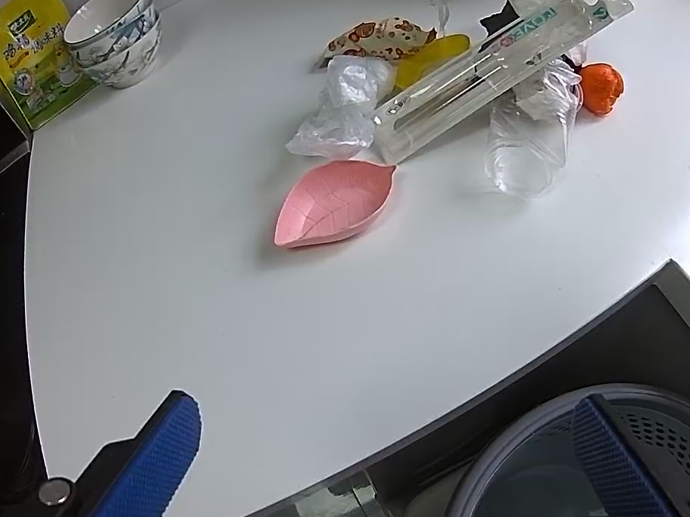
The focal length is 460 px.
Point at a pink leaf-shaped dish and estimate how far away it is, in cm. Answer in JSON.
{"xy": [329, 213], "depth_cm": 33.7}
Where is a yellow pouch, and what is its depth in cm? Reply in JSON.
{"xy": [26, 58], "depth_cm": 41.3}
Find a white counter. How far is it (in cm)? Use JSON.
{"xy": [235, 304], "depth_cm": 30.9}
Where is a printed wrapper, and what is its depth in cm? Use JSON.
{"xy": [379, 35], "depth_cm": 39.0}
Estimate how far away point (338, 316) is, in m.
0.30
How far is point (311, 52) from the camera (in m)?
0.45
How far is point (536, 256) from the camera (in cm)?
30.5
